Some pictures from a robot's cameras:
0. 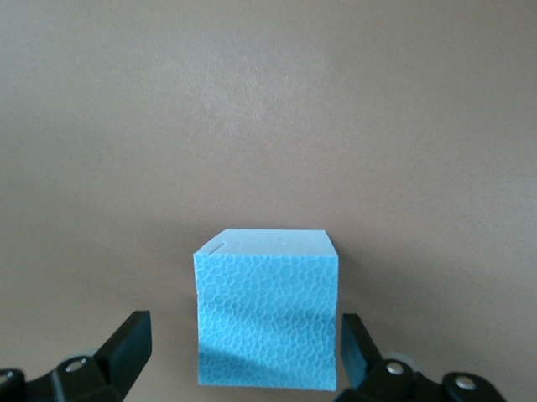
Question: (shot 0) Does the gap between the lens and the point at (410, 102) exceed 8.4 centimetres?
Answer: Yes

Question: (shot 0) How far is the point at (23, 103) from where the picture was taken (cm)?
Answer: 19.8 centimetres

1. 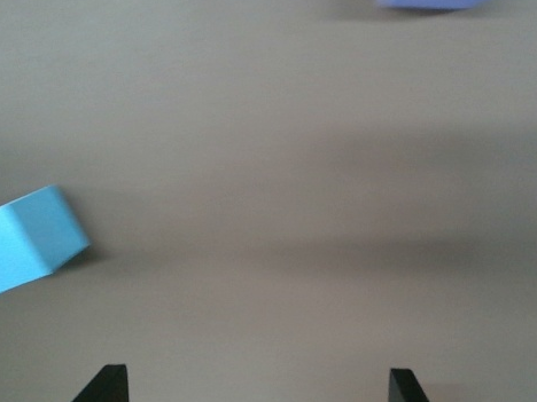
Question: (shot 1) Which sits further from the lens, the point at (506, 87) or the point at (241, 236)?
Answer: The point at (241, 236)

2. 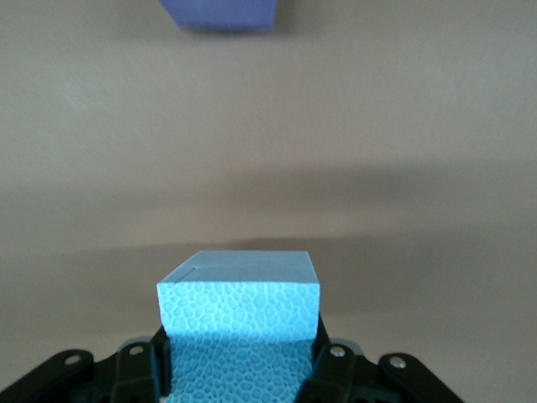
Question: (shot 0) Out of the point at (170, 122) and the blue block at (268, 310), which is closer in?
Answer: The blue block at (268, 310)

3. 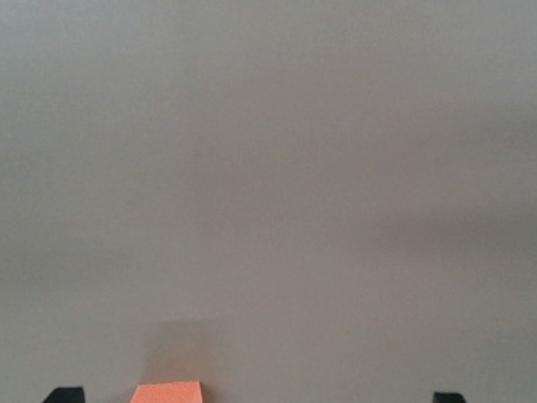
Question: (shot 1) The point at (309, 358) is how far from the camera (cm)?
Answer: 41.0 centimetres

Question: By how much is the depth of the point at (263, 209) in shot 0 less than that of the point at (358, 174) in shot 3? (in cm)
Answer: 31.7 centimetres

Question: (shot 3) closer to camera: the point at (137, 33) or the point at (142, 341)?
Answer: The point at (137, 33)

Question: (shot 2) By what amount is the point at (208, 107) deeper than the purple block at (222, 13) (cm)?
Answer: 3.9 centimetres

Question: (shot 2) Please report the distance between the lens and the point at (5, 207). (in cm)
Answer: 21.7 centimetres

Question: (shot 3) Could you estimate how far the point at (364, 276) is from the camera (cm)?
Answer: 53.7 centimetres

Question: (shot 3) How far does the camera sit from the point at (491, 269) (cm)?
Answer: 52.9 centimetres

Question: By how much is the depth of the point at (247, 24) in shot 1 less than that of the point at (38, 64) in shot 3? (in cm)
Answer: 16.1 centimetres

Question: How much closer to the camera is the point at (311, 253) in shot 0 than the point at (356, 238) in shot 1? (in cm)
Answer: 23.6 centimetres

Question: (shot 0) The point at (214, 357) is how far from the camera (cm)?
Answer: 13.7 centimetres

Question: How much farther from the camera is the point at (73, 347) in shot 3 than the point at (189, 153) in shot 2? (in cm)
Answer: 35.9 centimetres

